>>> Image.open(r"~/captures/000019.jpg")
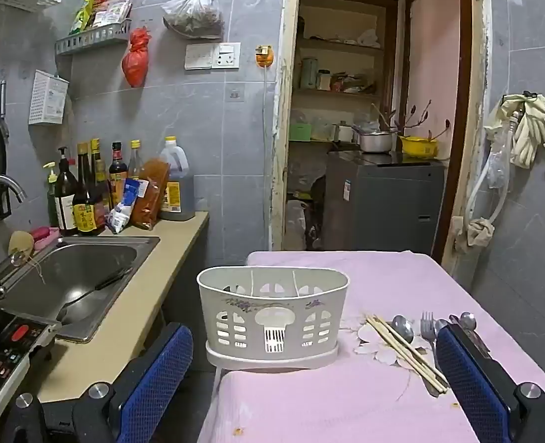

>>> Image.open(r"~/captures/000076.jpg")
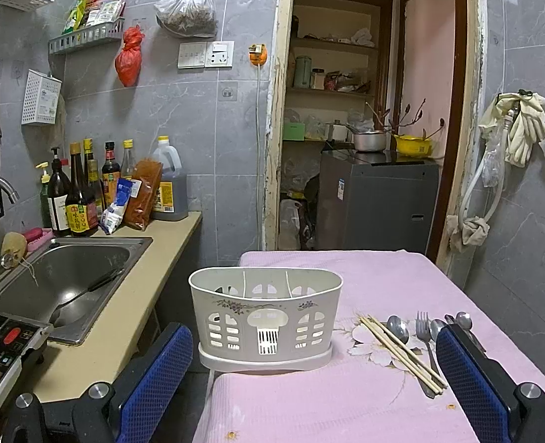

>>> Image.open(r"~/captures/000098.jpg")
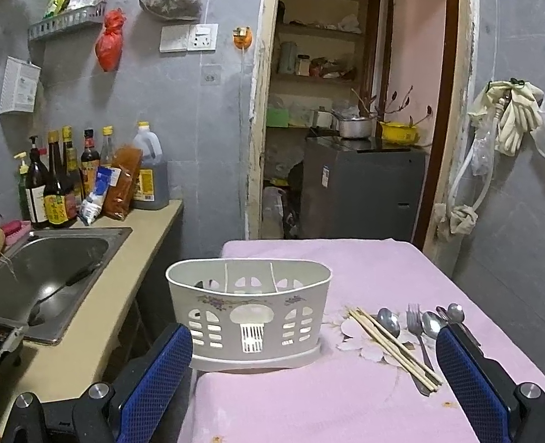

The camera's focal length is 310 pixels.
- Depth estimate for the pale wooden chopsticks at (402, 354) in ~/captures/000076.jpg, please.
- From where the picture was taken, the pale wooden chopsticks at (402, 354) in ~/captures/000076.jpg is about 39.4 centimetres away.
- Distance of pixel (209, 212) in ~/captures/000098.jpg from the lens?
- The distance from the camera to pixel (209, 212) in ~/captures/000098.jpg comes out to 97.6 centimetres.
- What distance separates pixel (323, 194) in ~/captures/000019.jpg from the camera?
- By my estimate, pixel (323, 194) in ~/captures/000019.jpg is 191.4 centimetres from the camera.
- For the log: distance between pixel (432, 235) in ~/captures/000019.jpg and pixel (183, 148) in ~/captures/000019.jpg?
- The straight-line distance between pixel (432, 235) in ~/captures/000019.jpg and pixel (183, 148) in ~/captures/000019.jpg is 130.0 centimetres.
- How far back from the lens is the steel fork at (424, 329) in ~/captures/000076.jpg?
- The steel fork at (424, 329) in ~/captures/000076.jpg lies at roughly 45.0 centimetres from the camera.
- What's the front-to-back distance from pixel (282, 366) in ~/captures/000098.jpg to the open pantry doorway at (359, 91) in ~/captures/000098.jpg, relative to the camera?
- The depth of the open pantry doorway at (359, 91) in ~/captures/000098.jpg exceeds that of pixel (282, 366) in ~/captures/000098.jpg by 170.8 centimetres.
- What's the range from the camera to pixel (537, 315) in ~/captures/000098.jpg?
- The camera sees pixel (537, 315) in ~/captures/000098.jpg at a depth of 64.6 centimetres.
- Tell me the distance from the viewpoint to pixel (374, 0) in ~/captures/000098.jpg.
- Measured from the camera, pixel (374, 0) in ~/captures/000098.jpg is 173.2 centimetres away.
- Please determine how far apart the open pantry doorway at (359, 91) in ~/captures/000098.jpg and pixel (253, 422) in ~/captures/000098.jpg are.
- Between the open pantry doorway at (359, 91) in ~/captures/000098.jpg and pixel (253, 422) in ~/captures/000098.jpg, the distance is 223.7 centimetres.
